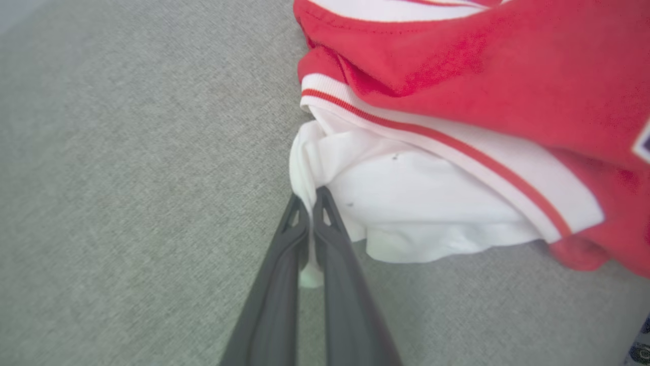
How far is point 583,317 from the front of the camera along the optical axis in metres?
0.123

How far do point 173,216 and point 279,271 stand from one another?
0.091 metres

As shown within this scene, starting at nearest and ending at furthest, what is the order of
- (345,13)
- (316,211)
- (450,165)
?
1. (316,211)
2. (450,165)
3. (345,13)

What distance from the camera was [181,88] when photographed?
0.492ft

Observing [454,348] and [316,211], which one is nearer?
[316,211]

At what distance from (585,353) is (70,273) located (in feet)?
0.888

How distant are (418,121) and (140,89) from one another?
163 millimetres

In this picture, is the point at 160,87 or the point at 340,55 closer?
the point at 340,55

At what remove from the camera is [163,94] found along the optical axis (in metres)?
0.150

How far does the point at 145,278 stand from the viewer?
4.74 inches

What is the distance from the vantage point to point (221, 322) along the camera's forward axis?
4.54 inches

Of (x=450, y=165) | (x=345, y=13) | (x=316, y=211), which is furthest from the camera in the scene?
(x=345, y=13)

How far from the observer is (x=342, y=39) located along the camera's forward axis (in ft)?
0.415

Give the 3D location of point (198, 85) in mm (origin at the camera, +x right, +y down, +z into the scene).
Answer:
(-76, -54, 150)

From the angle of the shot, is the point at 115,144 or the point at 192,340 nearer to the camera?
the point at 192,340

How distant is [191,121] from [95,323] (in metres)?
0.113

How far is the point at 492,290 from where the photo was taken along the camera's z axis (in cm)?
12.4

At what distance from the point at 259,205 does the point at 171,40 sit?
0.129 metres

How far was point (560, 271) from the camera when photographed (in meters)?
0.128

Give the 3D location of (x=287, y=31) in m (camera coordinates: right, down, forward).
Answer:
(-0.023, -0.092, 0.159)

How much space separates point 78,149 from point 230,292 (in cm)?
12.5

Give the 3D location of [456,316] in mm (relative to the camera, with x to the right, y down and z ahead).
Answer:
(66, 71, 121)

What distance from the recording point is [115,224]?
0.128 metres
